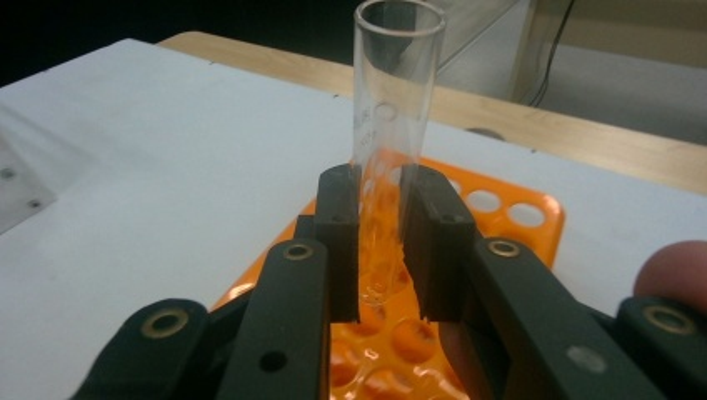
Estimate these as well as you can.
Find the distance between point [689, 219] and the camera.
Its depth is about 0.238 m.
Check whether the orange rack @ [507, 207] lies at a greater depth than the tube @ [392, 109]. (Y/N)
Y
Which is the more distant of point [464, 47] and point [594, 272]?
Point [464, 47] is the farther one.
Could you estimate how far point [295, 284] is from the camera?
Approximately 0.063 m.
